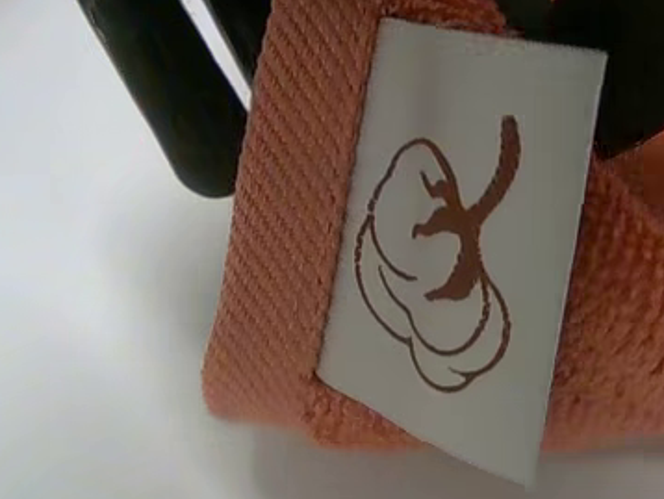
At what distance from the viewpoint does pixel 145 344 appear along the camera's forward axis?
0.819 feet

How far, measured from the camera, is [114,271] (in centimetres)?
27.6

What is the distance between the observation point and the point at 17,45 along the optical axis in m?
0.425

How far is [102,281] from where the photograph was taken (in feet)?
0.899

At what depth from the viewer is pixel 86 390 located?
0.804 feet

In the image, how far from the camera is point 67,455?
0.231 meters

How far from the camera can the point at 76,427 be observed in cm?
23.7

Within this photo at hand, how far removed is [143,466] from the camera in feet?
0.723

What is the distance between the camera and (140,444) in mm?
226

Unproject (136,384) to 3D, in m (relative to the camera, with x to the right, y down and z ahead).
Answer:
(-0.061, 0.042, 0.240)

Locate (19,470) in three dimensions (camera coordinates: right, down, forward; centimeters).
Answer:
(-9.2, 6.5, 23.4)

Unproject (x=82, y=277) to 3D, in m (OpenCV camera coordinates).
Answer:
(-0.091, 0.010, 0.279)

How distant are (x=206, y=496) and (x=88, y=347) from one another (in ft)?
0.250
